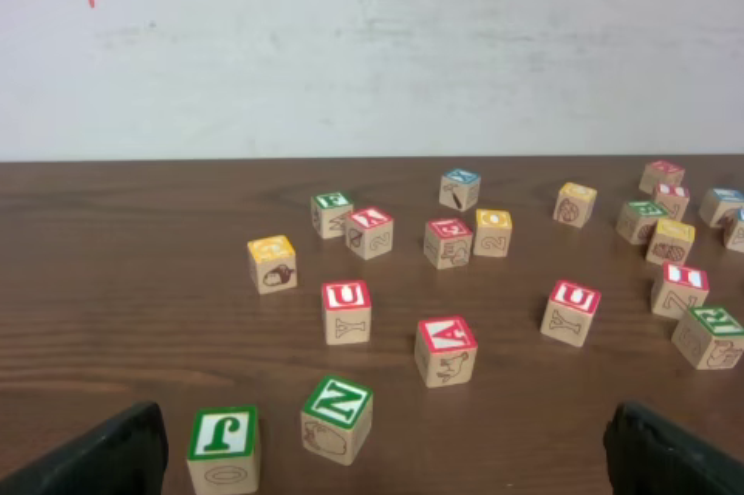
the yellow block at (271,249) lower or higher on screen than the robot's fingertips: higher
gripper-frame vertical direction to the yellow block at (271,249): down
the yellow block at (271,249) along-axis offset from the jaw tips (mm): 269
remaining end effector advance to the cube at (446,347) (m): 0.174
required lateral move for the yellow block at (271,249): left
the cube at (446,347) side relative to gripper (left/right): right
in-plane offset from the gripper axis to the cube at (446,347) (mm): right 38 / down 110
